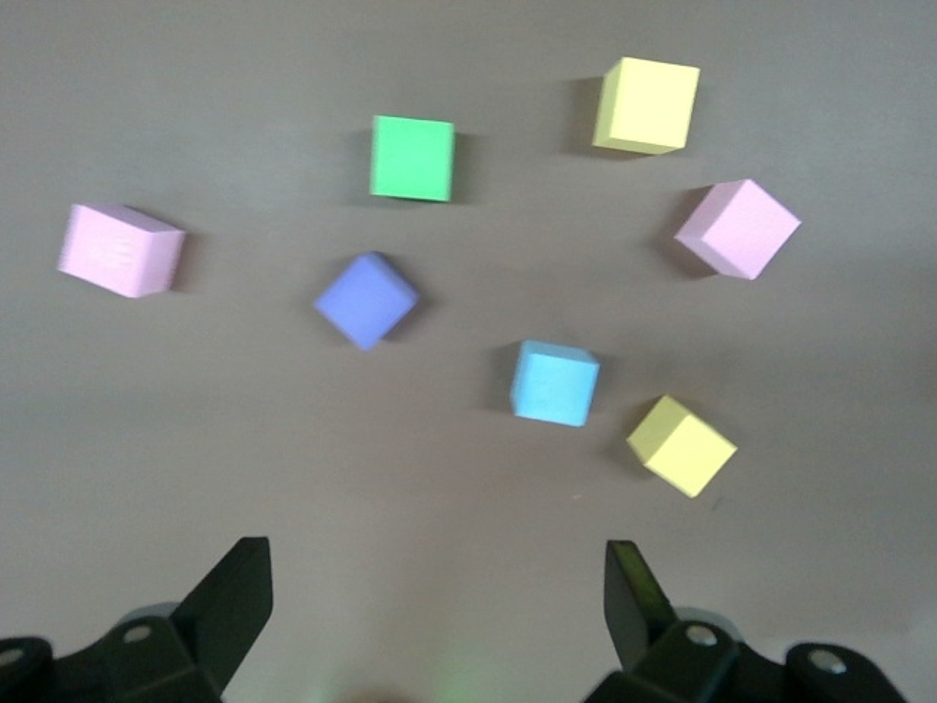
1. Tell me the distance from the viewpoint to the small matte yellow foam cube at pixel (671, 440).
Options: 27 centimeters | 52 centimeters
52 centimeters
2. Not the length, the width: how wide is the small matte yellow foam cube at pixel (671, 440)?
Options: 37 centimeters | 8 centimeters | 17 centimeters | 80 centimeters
8 centimeters
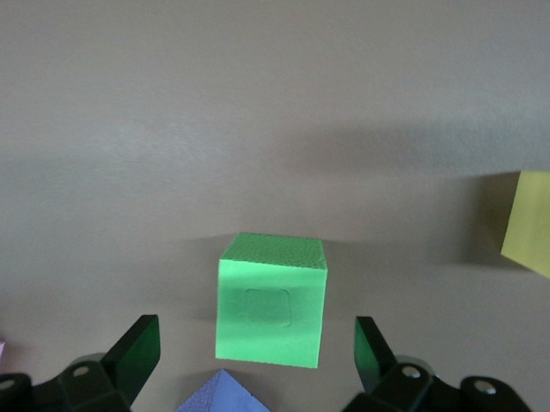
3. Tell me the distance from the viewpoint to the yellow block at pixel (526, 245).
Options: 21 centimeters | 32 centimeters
21 centimeters
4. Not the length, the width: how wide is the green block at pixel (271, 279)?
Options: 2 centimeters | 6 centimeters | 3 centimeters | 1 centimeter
6 centimeters
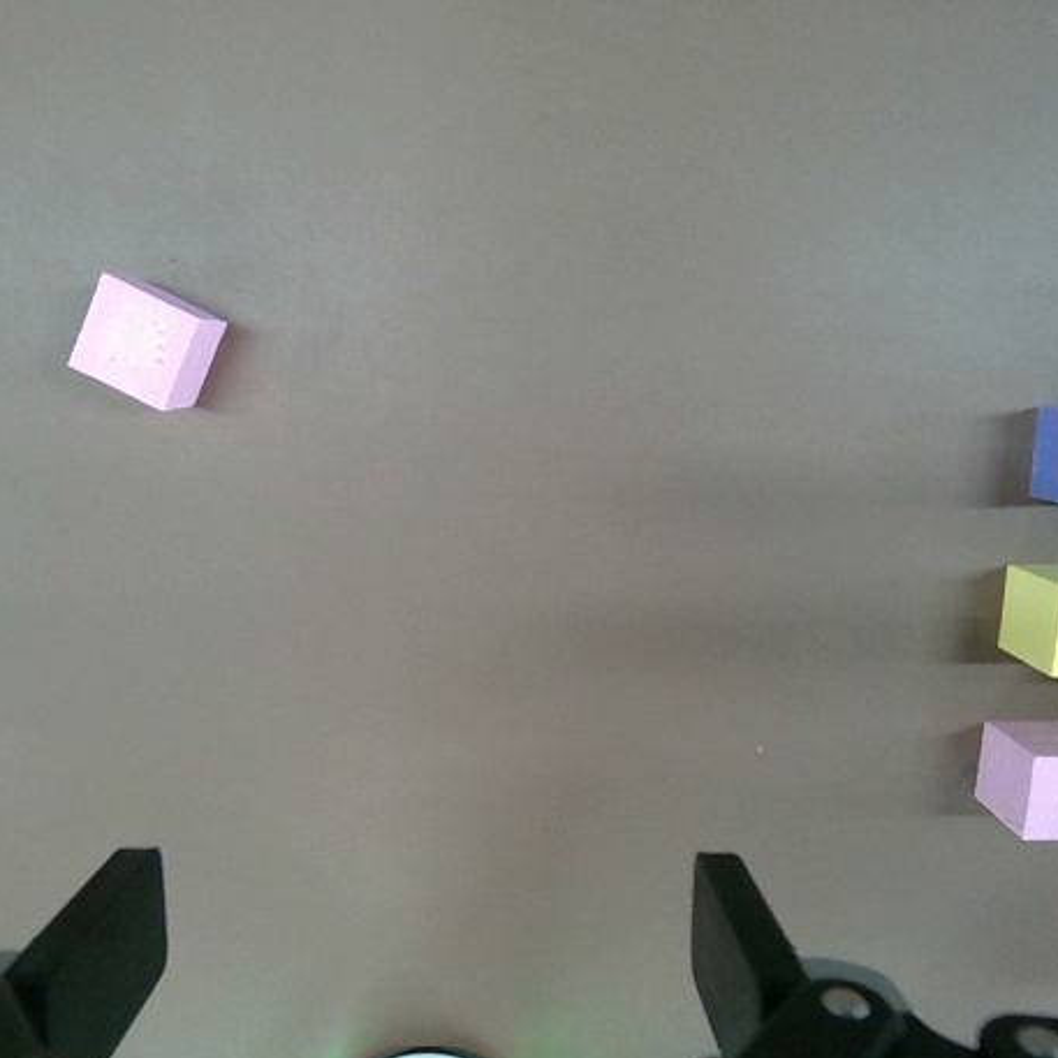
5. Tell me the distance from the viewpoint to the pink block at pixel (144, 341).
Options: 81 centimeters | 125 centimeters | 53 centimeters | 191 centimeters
53 centimeters
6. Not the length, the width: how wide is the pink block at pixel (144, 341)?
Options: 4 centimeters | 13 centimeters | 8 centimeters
8 centimeters
